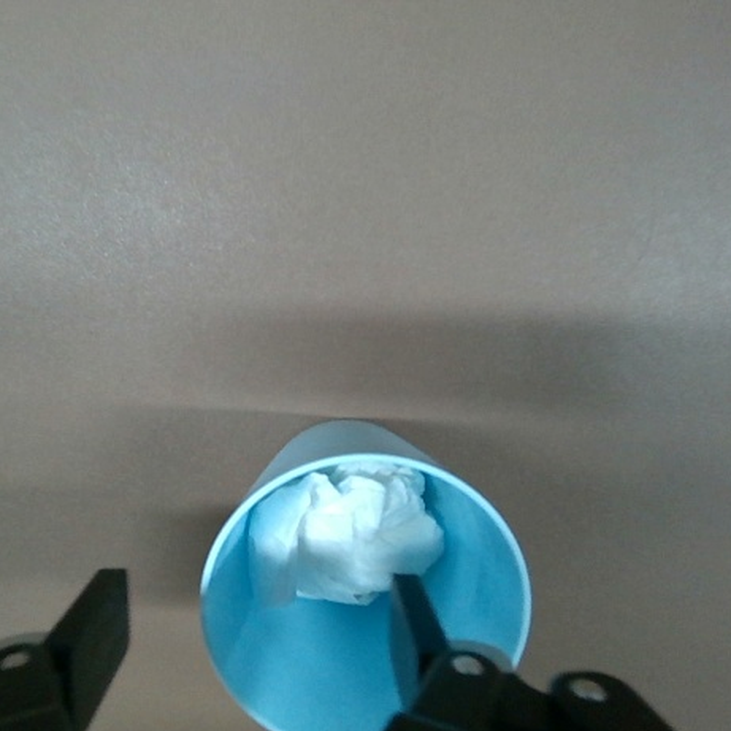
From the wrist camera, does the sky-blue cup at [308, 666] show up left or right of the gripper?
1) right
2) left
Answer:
1)
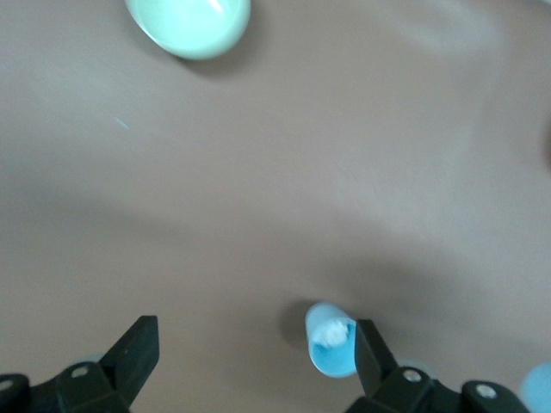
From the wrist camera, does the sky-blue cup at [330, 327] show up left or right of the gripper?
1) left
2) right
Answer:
2)
